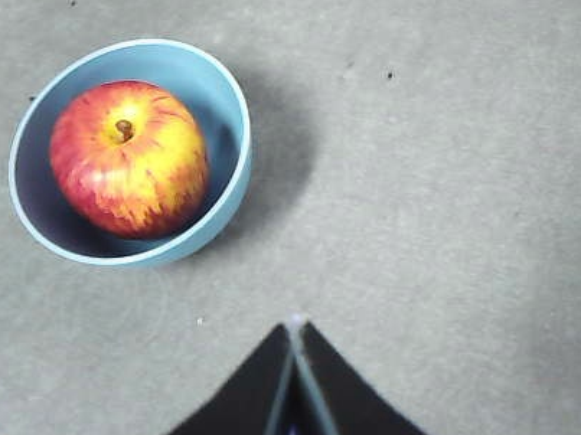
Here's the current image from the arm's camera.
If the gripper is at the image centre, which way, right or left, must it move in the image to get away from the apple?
Right
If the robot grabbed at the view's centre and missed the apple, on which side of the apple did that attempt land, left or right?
Right
